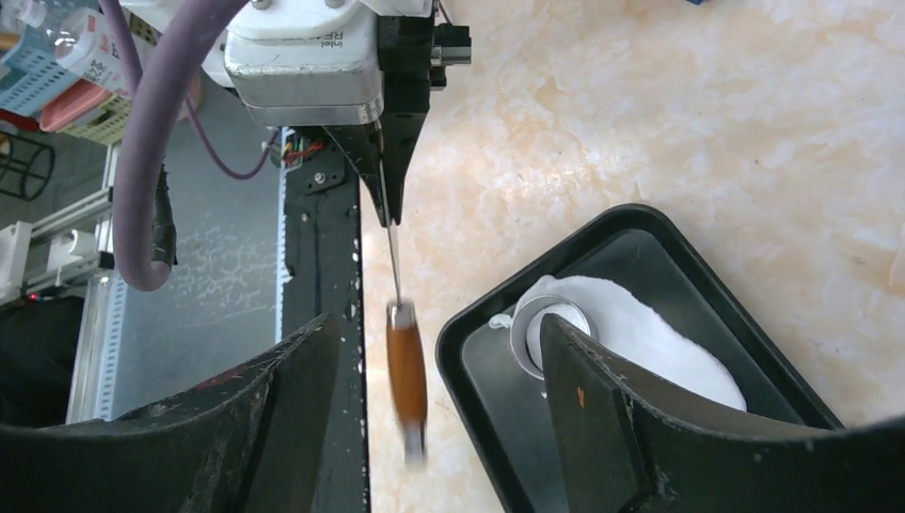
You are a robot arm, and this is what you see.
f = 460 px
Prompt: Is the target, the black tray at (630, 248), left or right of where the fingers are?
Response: right

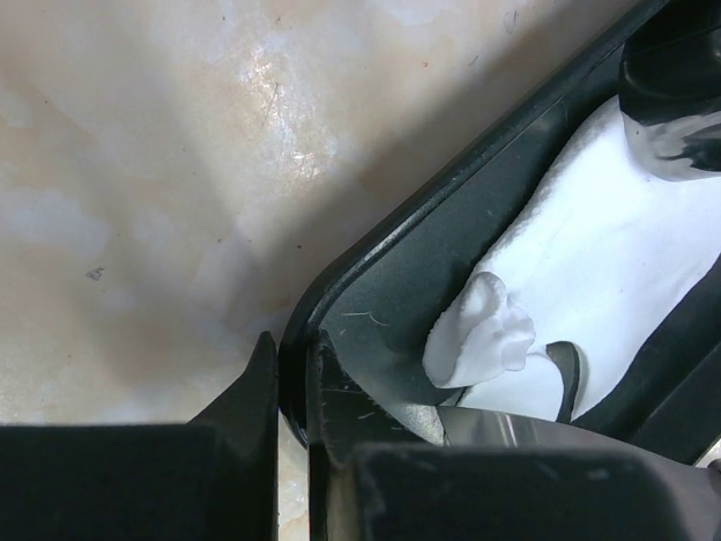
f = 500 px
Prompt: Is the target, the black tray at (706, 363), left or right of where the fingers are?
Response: right

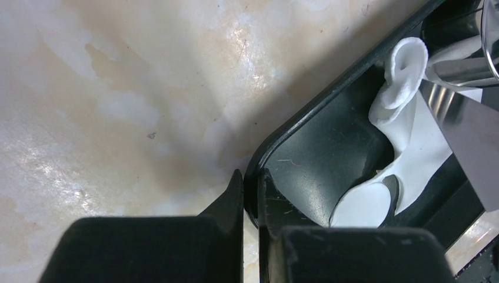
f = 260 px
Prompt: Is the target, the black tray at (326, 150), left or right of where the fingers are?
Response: right

